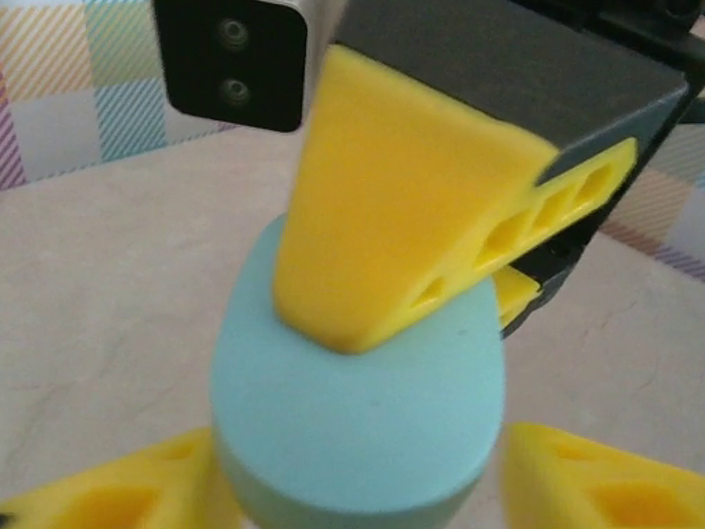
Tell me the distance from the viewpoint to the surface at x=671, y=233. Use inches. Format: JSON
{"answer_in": 27.5}
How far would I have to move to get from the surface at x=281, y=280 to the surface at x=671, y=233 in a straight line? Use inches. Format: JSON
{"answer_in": 30.0}
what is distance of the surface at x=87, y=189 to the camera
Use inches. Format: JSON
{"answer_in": 22.8}
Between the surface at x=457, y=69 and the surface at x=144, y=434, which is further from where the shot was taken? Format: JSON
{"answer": "surface at x=144, y=434"}
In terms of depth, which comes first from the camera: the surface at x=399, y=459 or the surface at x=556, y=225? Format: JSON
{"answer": "surface at x=399, y=459"}
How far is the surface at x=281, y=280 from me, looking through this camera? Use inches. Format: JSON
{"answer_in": 2.8}
